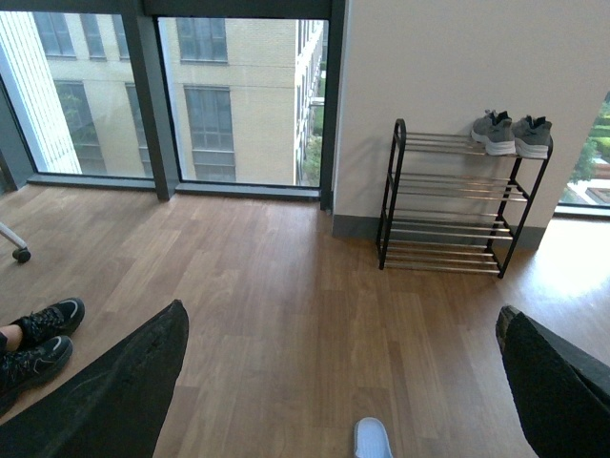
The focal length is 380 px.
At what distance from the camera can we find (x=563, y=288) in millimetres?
1241

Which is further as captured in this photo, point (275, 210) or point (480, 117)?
point (275, 210)

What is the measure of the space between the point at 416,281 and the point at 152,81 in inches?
50.45

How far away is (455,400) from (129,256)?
43.67 inches

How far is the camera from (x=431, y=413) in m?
0.861

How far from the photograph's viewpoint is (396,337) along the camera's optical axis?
1049 millimetres

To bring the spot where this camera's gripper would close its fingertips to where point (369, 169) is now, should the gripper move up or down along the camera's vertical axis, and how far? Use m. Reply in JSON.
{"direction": "up", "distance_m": 0.237}

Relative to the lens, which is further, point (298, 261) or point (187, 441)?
point (298, 261)

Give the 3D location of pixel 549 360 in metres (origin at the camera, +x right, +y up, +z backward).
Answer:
(0.052, -0.027, -0.079)

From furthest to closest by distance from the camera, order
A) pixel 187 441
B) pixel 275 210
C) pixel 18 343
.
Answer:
1. pixel 275 210
2. pixel 18 343
3. pixel 187 441

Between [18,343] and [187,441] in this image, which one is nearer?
[187,441]

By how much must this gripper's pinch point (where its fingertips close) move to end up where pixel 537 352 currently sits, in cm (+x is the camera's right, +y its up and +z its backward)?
(4.2, -0.5, 1.9)

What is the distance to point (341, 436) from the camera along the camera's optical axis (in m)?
0.813

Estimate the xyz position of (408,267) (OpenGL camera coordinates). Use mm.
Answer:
(355, -117, -1307)

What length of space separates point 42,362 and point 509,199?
1480mm

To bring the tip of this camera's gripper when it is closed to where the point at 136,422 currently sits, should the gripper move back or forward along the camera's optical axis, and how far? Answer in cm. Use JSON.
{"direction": "back", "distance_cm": 2.5}

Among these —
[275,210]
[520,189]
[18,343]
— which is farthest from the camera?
[275,210]

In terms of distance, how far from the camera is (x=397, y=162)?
1182 mm

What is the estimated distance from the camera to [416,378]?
938 mm

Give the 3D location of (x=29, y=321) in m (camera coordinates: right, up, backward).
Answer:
(-0.744, -0.236, -1.016)

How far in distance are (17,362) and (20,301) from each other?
28.4 centimetres

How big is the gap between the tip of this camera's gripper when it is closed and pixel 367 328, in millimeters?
1016

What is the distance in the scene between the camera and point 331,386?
2.999 feet

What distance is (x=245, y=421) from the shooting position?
83.5cm

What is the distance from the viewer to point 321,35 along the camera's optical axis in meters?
1.480

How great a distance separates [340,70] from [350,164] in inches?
15.58

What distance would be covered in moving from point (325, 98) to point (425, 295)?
833 millimetres
